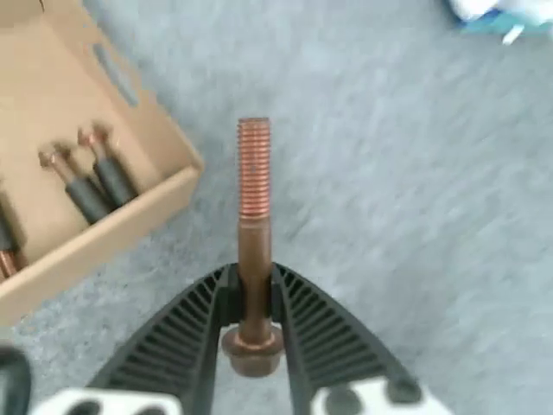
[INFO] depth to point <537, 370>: 34 centimetres
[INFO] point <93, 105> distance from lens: 29 centimetres
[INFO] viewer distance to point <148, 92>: 23 centimetres
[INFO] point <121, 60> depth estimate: 24 centimetres
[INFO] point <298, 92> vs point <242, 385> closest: Point <242, 385>
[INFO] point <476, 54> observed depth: 42 centimetres
